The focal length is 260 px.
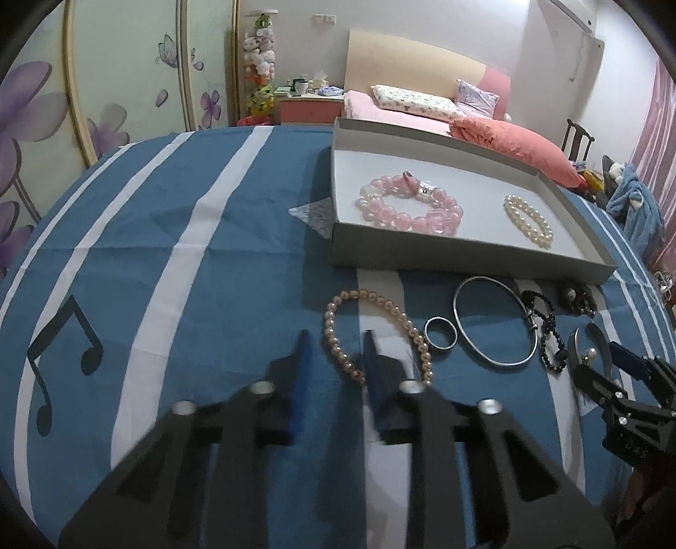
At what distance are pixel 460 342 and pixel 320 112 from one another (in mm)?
1871

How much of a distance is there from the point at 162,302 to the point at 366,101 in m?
1.838

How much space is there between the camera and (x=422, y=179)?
24.8 centimetres

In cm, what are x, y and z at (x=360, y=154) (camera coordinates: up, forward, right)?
(13.6, 26.9, 2.6)

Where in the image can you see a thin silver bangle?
(494, 321)

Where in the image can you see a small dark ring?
(440,334)

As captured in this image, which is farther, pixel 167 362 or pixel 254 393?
pixel 167 362

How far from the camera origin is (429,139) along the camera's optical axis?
0.279 meters

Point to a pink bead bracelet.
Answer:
(408, 207)

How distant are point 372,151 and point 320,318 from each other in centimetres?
22.4

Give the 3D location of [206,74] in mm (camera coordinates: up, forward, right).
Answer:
(1232, 1075, -799)

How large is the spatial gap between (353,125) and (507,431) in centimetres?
31.0

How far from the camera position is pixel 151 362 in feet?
0.350

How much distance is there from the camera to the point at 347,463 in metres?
0.092

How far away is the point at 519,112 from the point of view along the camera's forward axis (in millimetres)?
1685

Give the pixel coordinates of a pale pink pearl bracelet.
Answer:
[376,334]

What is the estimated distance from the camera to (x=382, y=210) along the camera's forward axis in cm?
18.7

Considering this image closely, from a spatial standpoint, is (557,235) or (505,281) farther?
(557,235)

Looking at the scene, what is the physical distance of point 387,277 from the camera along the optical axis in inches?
6.28

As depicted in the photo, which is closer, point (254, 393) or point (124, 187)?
point (254, 393)

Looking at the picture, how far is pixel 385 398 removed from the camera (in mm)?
74
